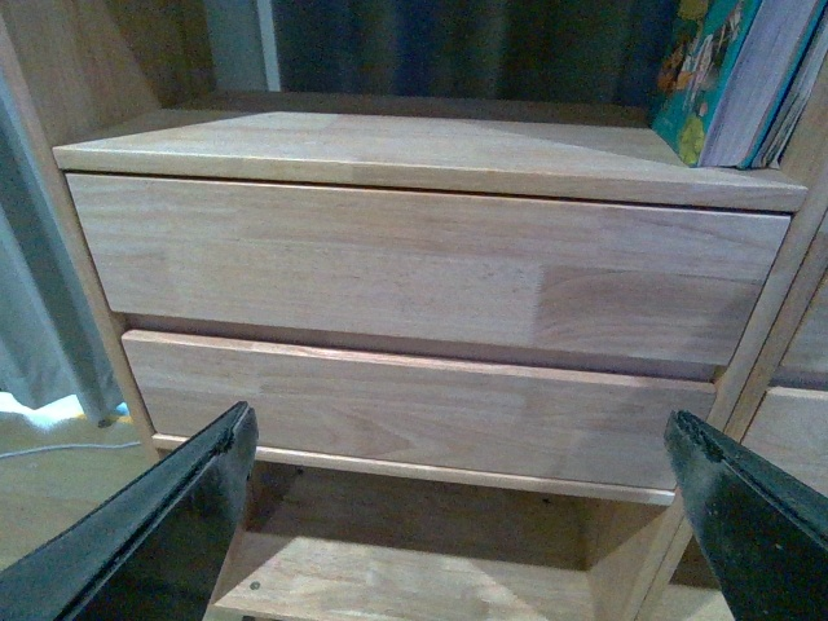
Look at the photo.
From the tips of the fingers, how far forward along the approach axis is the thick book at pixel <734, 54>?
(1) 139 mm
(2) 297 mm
(2)
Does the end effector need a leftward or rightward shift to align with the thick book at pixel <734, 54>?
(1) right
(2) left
(1)
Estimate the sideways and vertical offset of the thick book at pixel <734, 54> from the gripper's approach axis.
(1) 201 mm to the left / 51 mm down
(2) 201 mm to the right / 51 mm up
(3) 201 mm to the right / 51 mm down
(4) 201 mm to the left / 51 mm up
(2)
